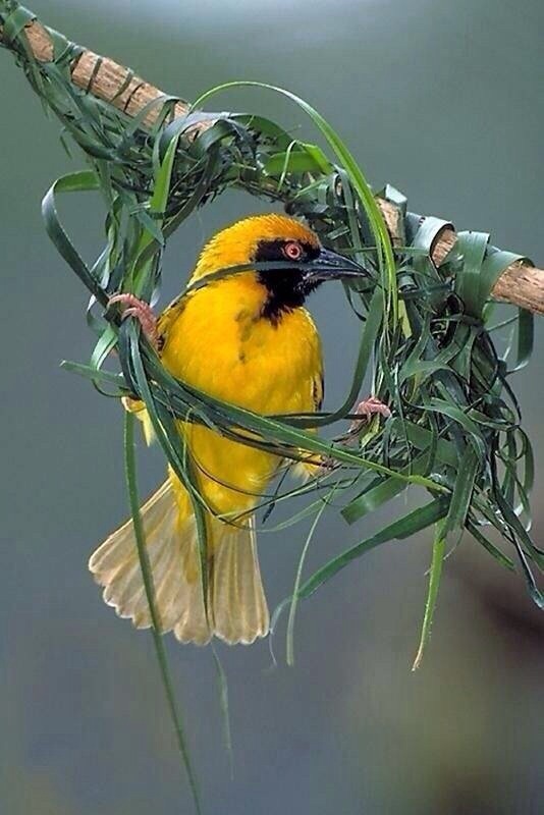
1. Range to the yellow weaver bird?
477mm
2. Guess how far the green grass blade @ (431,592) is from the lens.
358mm
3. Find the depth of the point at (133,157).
383mm
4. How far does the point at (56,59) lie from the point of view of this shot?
382mm
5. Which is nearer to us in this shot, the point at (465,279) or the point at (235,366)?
the point at (465,279)
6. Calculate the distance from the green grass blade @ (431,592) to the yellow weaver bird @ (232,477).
132mm
